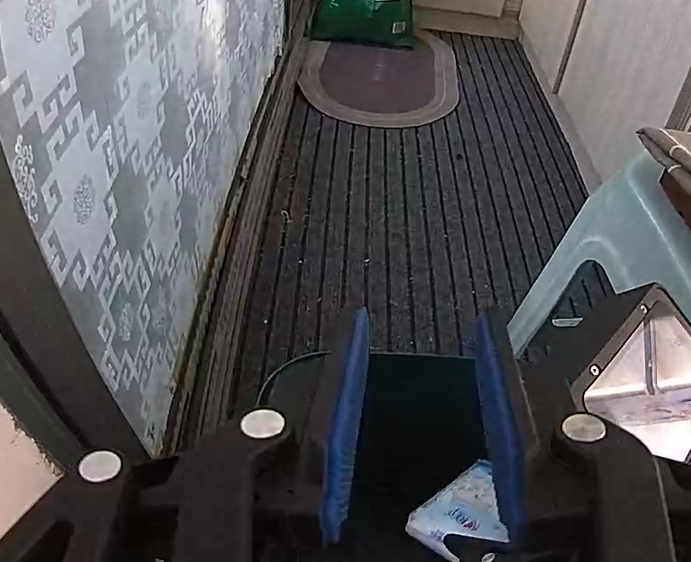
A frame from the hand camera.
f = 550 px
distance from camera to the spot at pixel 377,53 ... 1314mm
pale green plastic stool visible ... true
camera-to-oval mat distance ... 1217mm
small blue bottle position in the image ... not visible
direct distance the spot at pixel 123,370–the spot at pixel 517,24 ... 1457mm
